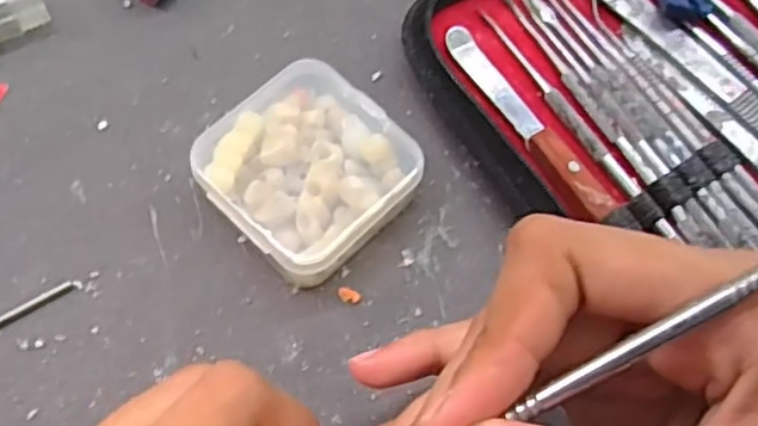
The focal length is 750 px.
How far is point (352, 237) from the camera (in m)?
0.223
